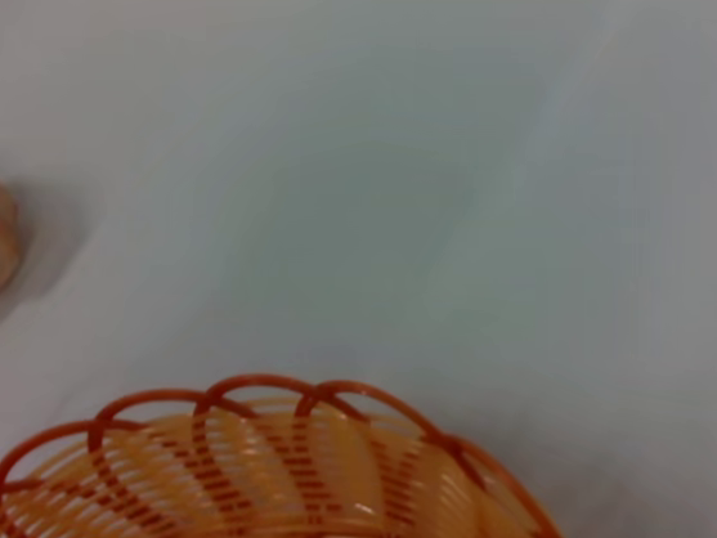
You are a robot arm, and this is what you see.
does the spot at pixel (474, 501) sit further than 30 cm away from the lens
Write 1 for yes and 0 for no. 0
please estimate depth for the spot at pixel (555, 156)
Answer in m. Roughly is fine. approx. 0.27 m
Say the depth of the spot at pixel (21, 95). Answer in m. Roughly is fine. approx. 0.36 m
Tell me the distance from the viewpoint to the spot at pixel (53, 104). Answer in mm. approx. 355 mm
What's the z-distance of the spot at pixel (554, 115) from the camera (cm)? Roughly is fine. approx. 28 cm
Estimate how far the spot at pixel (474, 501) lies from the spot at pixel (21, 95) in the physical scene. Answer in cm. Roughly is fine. approx. 28 cm
